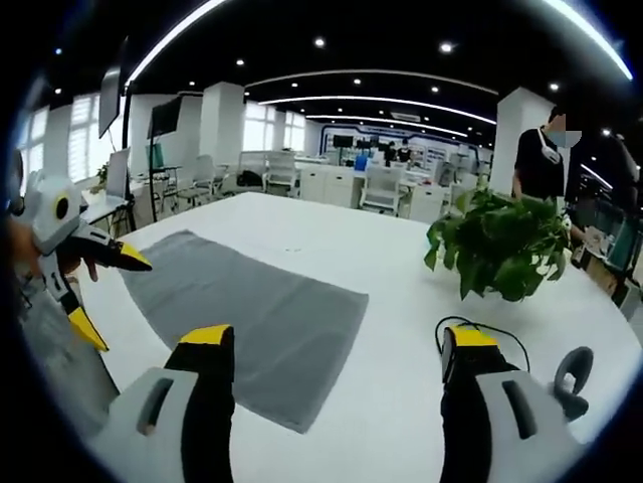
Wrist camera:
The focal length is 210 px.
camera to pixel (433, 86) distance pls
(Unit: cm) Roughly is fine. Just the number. 319
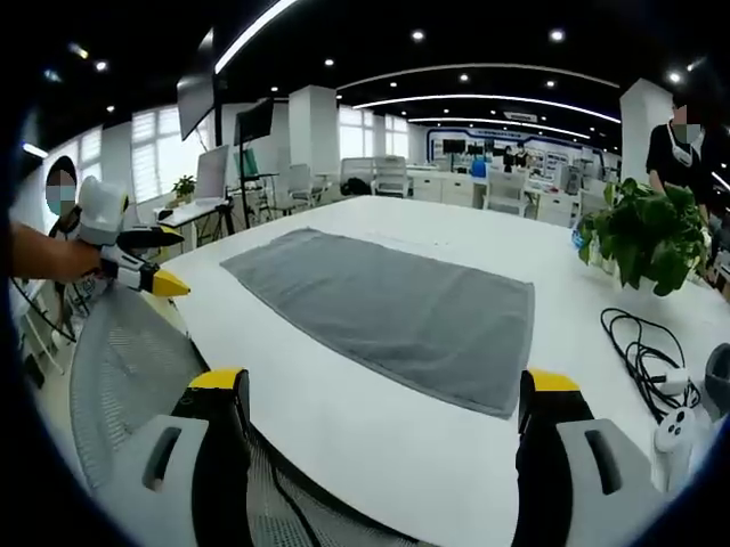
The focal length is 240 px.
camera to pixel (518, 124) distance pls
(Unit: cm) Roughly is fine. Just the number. 496
